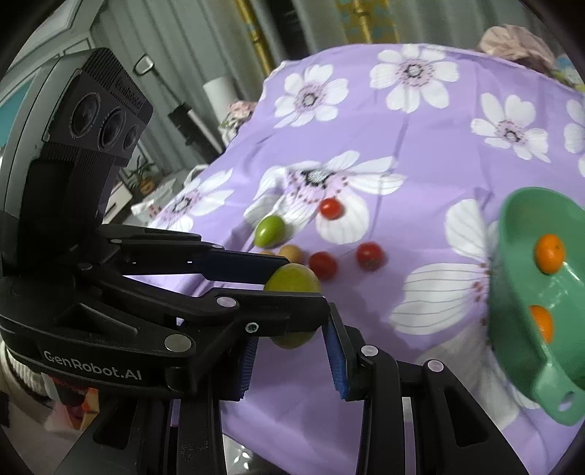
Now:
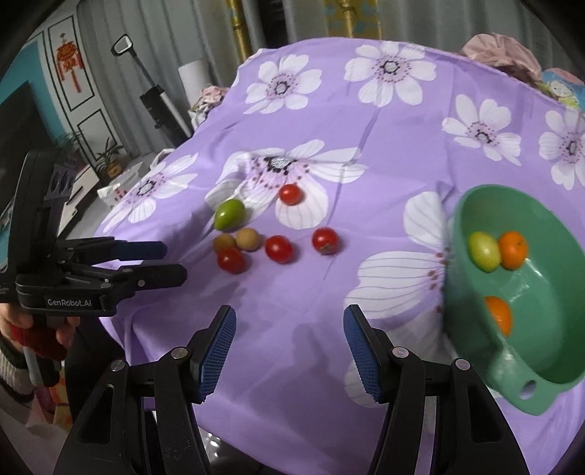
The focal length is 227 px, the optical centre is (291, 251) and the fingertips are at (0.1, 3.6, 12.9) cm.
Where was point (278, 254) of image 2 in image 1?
[323, 271]
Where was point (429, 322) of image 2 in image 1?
[475, 336]
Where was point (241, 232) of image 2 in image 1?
[284, 249]
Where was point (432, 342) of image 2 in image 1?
[477, 355]
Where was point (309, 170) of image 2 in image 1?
[348, 183]
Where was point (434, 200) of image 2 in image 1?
[474, 207]
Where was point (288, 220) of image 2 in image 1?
[330, 235]
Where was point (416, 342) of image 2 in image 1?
[461, 356]
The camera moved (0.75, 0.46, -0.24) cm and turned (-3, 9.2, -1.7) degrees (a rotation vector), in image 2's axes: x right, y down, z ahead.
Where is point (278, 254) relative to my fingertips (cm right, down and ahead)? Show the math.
Match in image 1: (323, 271)
Lens distortion: small
Corrected for the turn = (323, 271) rotated by (3, -9.2, 1.7) degrees = (286, 259)
Parallax in x = 286 − 278 = 8 px, too small to triangulate
Estimated depth ≈ 20.4 cm
Right of the camera = (x − centre x) × depth / focal length = (278 − 291) × 20.4 / 227 = -1.2 cm
Down from the camera = (y − centre y) × depth / focal length = (254 − 251) × 20.4 / 227 = 0.3 cm
Offset = (right, down, depth) − fingertips = (-1.2, 0.3, 20.4) − (0.1, 3.6, 12.9) = (-1.3, -3.3, 7.5) cm
Between the fingers? no
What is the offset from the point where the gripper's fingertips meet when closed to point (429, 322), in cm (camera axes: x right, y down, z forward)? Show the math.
Match in image 1: (475, 336)
Lens distortion: too large to triangulate
Estimated depth ≈ 12.5 cm
Right of the camera ≈ 9.2 cm
Down from the camera ≈ 4.7 cm
Offset = (right, down, depth) − fingertips = (9.2, 4.7, 12.5) − (0.1, 3.6, 12.9) = (9.1, 1.1, -0.4) cm
Between the fingers? no
